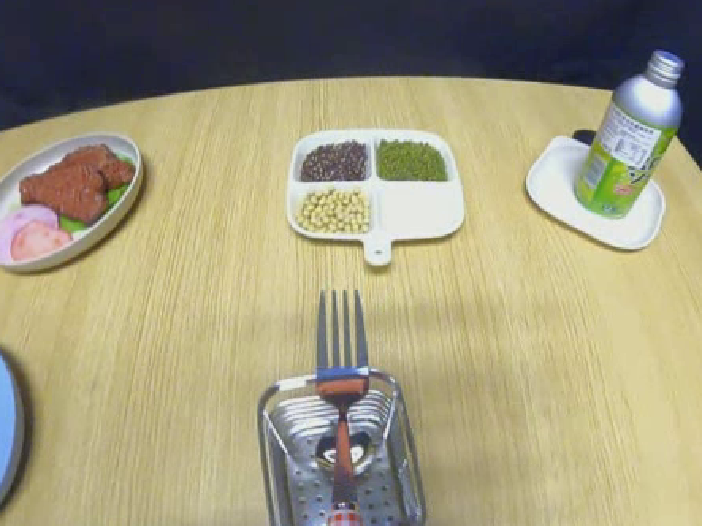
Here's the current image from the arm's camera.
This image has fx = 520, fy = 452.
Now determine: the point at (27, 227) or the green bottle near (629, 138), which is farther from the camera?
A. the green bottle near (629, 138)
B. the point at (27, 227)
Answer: B.
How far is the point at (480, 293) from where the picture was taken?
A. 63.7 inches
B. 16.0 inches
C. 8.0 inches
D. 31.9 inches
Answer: B.
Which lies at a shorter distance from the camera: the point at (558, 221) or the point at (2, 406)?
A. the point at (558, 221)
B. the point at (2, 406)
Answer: B.
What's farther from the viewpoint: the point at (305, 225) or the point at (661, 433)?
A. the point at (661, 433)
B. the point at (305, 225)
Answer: B.
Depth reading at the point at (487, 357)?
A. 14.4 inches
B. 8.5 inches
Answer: A.
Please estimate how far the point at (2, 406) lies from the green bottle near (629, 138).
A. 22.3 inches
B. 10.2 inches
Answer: A.
